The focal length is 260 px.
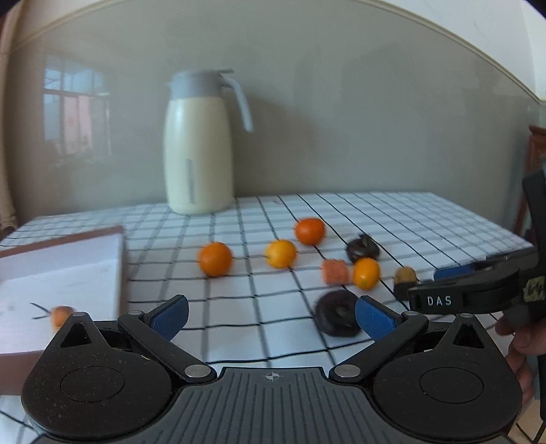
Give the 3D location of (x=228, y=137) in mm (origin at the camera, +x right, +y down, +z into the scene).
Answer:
(-85, -186, 452)

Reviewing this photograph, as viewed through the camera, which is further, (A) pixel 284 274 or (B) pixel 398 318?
(A) pixel 284 274

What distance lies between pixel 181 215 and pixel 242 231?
14.6 cm

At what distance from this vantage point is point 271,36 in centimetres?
46.0

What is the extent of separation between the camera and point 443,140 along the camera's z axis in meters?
0.629

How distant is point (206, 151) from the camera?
423 millimetres

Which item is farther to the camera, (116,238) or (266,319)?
(116,238)

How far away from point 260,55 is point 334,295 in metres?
0.542

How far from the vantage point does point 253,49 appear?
0.467 metres

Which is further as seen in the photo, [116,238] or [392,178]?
[392,178]

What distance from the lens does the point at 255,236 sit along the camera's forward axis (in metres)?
0.383

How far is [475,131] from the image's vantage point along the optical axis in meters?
0.635

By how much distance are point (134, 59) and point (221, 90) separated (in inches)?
10.34

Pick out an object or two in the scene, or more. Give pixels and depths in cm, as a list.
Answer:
- box [61,270]: 25.8 cm
- scattered oranges [216,258]: 26.9 cm

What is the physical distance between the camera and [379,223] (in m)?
0.437

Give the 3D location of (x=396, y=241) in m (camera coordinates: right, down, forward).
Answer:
(0.193, 0.009, 0.367)

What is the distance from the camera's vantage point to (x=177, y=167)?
0.425 m

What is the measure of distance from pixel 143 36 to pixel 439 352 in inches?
27.75
